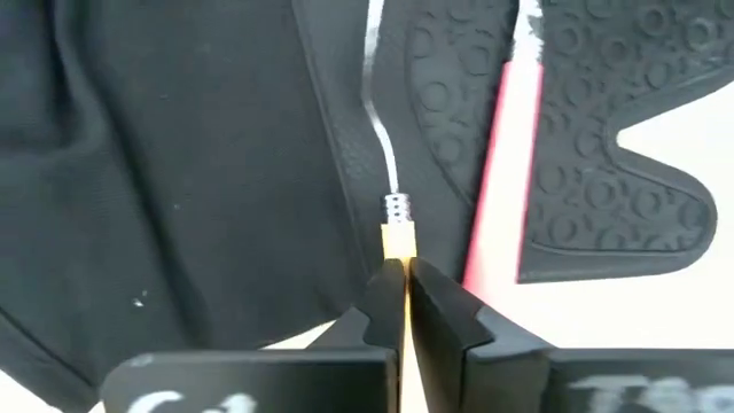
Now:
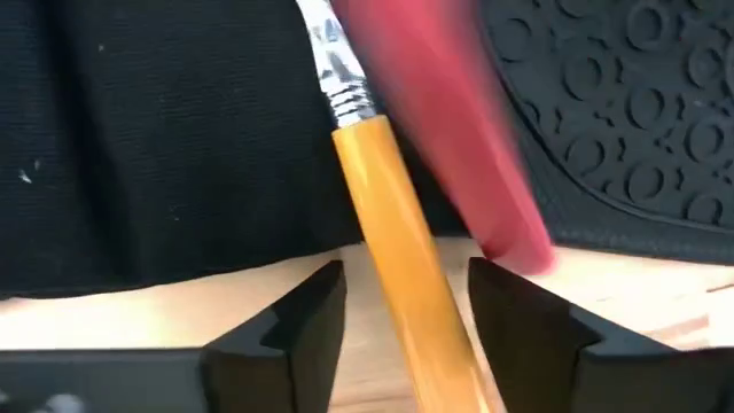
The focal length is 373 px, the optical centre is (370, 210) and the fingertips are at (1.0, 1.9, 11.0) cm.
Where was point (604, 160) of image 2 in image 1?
[529, 220]
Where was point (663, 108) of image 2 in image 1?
[564, 177]
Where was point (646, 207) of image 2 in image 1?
[569, 247]
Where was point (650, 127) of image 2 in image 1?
[559, 192]
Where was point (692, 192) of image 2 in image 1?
[600, 230]
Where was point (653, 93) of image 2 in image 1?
[556, 168]
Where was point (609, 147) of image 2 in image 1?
[531, 210]
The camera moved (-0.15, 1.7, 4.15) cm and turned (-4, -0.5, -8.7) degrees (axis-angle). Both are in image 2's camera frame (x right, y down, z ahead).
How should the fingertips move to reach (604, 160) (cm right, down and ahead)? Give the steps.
Same point in image 1: (529, 220)
Lens distortion: small
Corrected for the turn = (529, 220) rotated by (4, 0.5, 8.7) degrees = (531, 218)
Shift in x = 531 - 604 = -73 px
Pixels from centre = 531 - 370 = 161 px
Depth = (focal length * move right - pixels from centre * move ahead) / shift = (373 * (-0.15) - 161 * 4.15) / (-73) = (-55.95 - 668.15) / (-73) = -724.1 / (-73) = 9.9 cm
Right of the camera = (x - centre x) * depth / focal length = (604 - 370) * 9.9 / 373 = 6.2 cm
Down from the camera = (y - centre y) * depth / focal length = (160 - 210) * 9.9 / 373 = -1.3 cm
From the fingertips = (right, down, depth) - fingertips = (6.2, -1.3, 9.9) - (1.0, 1.9, 11.0) = (5.2, -3.2, -1.1) cm
Between the fingers? no
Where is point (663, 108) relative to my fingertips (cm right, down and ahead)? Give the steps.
Same point in image 1: (564, 177)
Lens distortion: small
Corrected for the turn = (564, 177) rotated by (4, 0.5, 8.7) degrees = (574, 181)
Shift in x = 574 - 663 = -89 px
Pixels from centre = 574 - 370 = 204 px
Depth = (focal length * move right - pixels from centre * move ahead) / shift = (373 * (-0.15) - 204 * 4.15) / (-89) = (-55.95 - 846.6) / (-89) = -902.55 / (-89) = 10.1 cm
Right of the camera ~ 8.1 cm
Down from the camera ~ -2.8 cm
From the fingertips = (right, down, depth) - fingertips = (8.1, -2.8, 10.1) - (1.0, 1.9, 11.0) = (7.1, -4.7, -0.9) cm
Between the fingers? no
